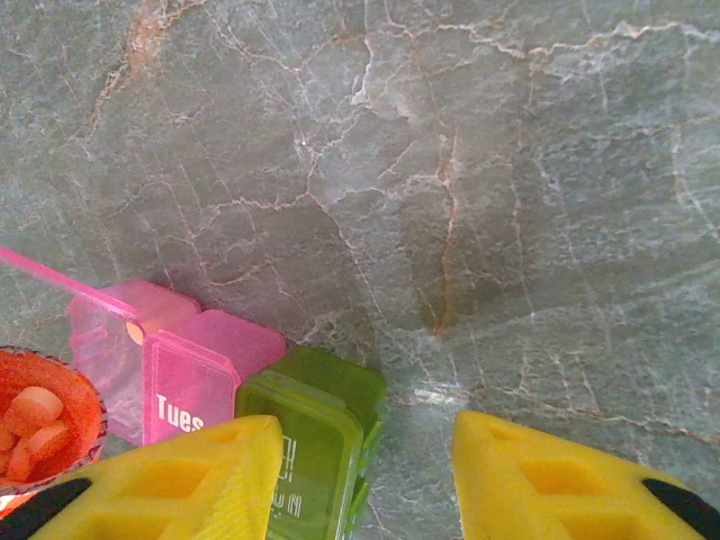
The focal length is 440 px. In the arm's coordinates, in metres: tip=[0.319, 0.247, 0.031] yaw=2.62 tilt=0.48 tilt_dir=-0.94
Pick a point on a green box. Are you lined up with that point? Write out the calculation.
Green box: at (315, 439)
Going straight down, the gripper lands at: (366, 431)
Gap right in the image: about -0.007 m
Gap up in the image: about 0.002 m
Image right, in the arm's axes = (cos(yaw), sin(yaw)) = (cos(2.62), sin(2.62)) = (-0.867, 0.498)
Image up, in the arm's axes = (-sin(yaw), cos(yaw)) = (-0.498, -0.867)
Move = gap right * image right + gap up * image up = -0.007 * (-0.867, 0.498) + 0.002 * (-0.498, -0.867) = (0.005, -0.005) m
Goal = tip + move = (0.319, 0.247) + (0.005, -0.005) = (0.324, 0.242) m
Length of the move = sqrt(0.005^2 + (-0.005)^2) = 0.007 m
Lined up (within 0.02 m)? 0.007 < 0.02, so yes
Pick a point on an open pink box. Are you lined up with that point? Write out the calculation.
Open pink box: at (113, 326)
Going straight down, the gripper lands at: (366, 431)
Gap right in the image: about -0.071 m
Gap up in the image: about 0.013 m
Image right, in the arm's axes = (cos(yaw), sin(yaw)) = (cos(2.62), sin(2.62)) = (-0.867, 0.498)
Image up, in the arm's axes = (-sin(yaw), cos(yaw)) = (-0.498, -0.867)
Move = gap right * image right + gap up * image up = -0.071 * (-0.867, 0.498) + 0.013 * (-0.498, -0.867) = (0.055, -0.047) m
Goal = tip + move = (0.319, 0.247) + (0.055, -0.047) = (0.374, 0.200) m
Length of the move = sqrt(0.055^2 + (-0.047)^2) = 0.072 m
Lined up (within 0.02 m)? 0.072 >= 0.02, so no
